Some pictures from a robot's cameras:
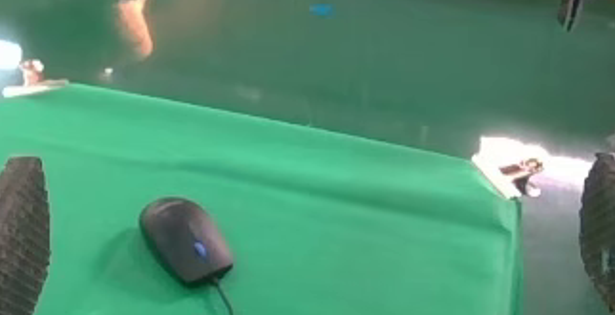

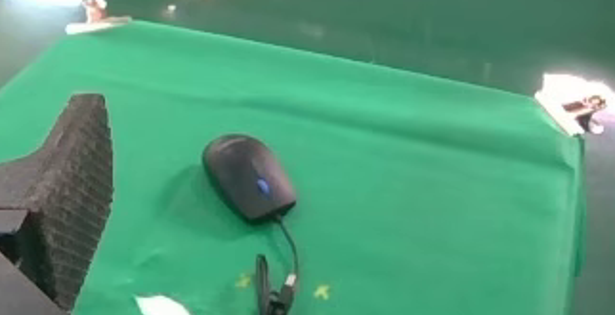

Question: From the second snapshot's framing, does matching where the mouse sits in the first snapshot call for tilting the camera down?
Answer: no

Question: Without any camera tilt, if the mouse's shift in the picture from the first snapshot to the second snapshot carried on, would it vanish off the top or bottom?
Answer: top

